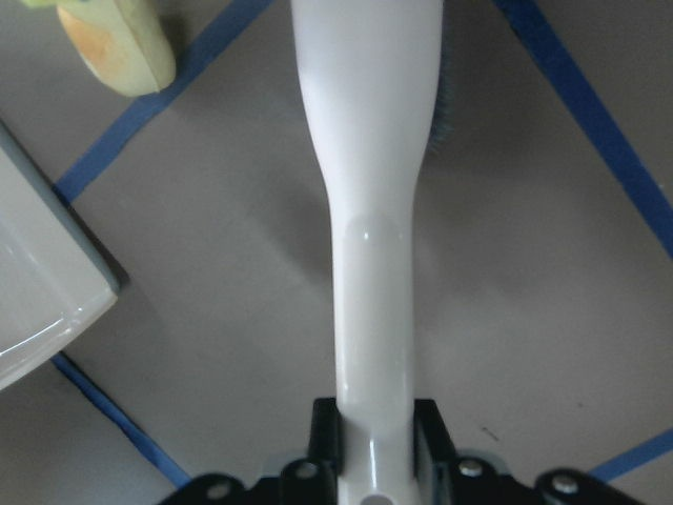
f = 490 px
For this photo, is point (368, 170) or point (511, 83) closer to the camera? Tell me briefly.
point (368, 170)
If I'm looking through this camera, how far away is point (54, 141)? Round it. Tell me briefly.
20 cm from the camera.
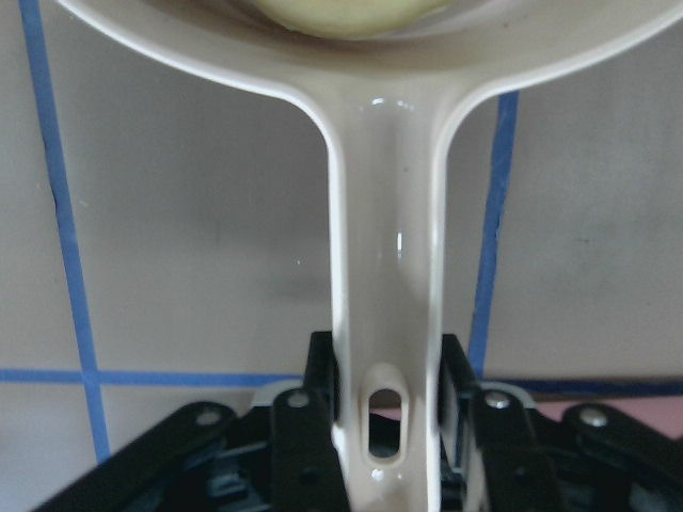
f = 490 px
For this photo, is point (442, 41) or point (644, 109) closer to the camera? Tell me briefly.
point (442, 41)
If I'm looking through this camera, how far away is point (601, 349)? Round it. Tell me briefly.
29 cm from the camera.
